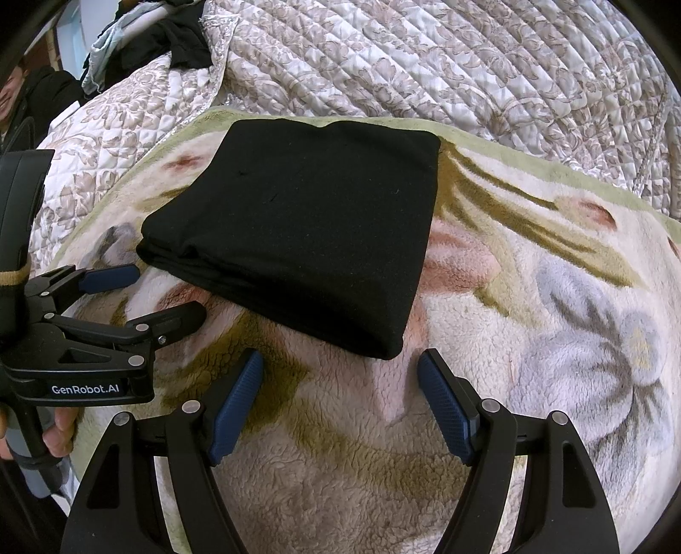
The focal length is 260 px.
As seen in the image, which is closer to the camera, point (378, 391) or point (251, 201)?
point (378, 391)

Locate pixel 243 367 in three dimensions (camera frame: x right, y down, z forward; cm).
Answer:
(-3.7, 3.1, 9.3)

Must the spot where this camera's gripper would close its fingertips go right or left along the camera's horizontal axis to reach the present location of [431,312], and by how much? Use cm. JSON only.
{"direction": "right", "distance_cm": 4.6}

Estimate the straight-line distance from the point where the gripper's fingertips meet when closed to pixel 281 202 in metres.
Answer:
0.09

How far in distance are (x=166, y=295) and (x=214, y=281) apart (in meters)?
0.05

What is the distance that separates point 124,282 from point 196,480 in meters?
0.19

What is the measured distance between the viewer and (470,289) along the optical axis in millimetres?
134

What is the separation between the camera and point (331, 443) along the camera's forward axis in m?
0.09

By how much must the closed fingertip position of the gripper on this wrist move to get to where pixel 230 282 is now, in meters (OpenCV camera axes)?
(-0.061, -0.039, 0.006)

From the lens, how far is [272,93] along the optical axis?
350 millimetres

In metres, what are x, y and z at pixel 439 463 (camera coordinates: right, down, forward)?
(0.041, 0.072, 0.083)

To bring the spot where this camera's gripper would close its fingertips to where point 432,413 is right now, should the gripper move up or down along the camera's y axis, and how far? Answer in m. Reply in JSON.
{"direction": "down", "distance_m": 0.018}

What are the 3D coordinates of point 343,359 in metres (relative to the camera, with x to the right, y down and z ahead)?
(0.002, 0.033, 0.115)

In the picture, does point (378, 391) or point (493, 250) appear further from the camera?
point (493, 250)

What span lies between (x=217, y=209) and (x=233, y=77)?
15.06 inches

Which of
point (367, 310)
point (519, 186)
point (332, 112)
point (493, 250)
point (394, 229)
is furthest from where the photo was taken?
point (332, 112)

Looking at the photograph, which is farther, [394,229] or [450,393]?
[394,229]

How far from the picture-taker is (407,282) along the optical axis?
0.371ft

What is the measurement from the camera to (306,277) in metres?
0.11

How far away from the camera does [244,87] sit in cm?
35.0

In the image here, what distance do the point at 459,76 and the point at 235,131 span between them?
30.2 centimetres

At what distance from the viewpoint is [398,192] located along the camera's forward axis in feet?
0.47

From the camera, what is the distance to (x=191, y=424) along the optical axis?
2.38 inches

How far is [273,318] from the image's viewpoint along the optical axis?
0.12 metres

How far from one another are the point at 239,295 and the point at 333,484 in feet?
0.34

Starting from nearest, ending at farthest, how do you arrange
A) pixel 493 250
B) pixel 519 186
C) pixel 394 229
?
pixel 394 229 < pixel 493 250 < pixel 519 186

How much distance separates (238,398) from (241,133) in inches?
9.54
